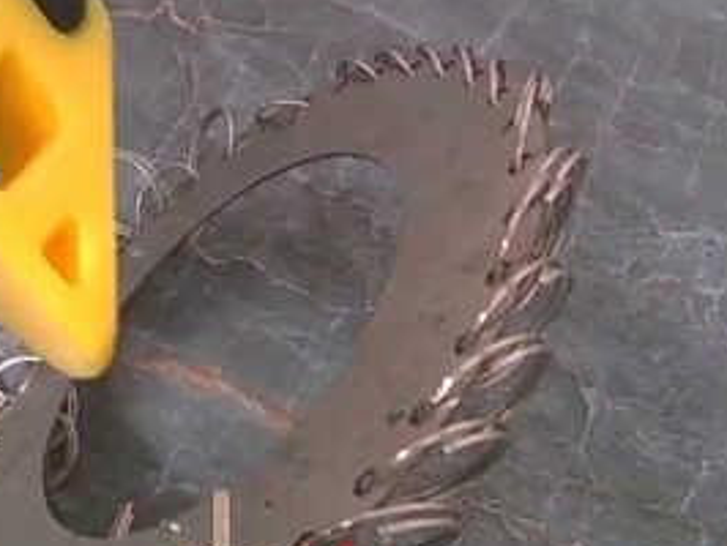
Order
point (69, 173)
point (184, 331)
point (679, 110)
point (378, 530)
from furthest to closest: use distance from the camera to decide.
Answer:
1. point (679, 110)
2. point (184, 331)
3. point (378, 530)
4. point (69, 173)

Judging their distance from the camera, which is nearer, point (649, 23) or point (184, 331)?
point (184, 331)

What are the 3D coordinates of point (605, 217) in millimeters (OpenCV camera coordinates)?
(56, -13, 257)

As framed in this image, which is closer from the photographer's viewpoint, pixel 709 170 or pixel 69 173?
pixel 69 173

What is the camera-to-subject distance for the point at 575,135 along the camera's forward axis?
10.50 inches

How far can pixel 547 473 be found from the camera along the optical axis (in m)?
0.23

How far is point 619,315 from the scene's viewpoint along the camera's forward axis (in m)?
0.25

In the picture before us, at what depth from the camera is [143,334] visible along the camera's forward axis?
0.815 feet

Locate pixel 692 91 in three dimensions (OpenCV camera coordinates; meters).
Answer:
(0.080, -0.045, 0.271)

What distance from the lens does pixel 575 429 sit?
236 millimetres

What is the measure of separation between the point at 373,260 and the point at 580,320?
49 mm

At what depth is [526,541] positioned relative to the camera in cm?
22.6

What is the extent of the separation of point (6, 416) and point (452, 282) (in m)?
0.12

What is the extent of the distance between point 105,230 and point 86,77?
0.02 meters

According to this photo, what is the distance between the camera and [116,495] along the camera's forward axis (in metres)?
0.23

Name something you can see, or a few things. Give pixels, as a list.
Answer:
- keyring (455, 236)

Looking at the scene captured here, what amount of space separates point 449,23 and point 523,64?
0.02m

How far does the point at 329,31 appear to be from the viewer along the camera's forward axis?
28.3cm
